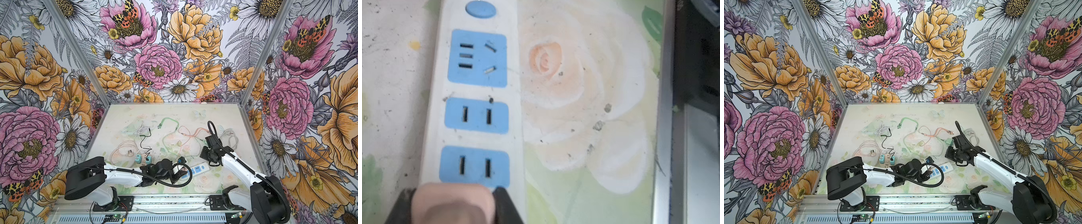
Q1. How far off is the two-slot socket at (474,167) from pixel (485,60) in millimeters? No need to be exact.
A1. Approx. 56 millimetres

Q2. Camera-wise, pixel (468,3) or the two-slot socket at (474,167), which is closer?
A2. The two-slot socket at (474,167)

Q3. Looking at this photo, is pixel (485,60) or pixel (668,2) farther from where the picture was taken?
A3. Pixel (668,2)

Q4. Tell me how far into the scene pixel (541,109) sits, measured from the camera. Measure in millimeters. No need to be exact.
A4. Approx. 190 millimetres

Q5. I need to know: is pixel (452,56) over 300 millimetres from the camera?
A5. No

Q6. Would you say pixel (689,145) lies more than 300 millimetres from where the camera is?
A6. No

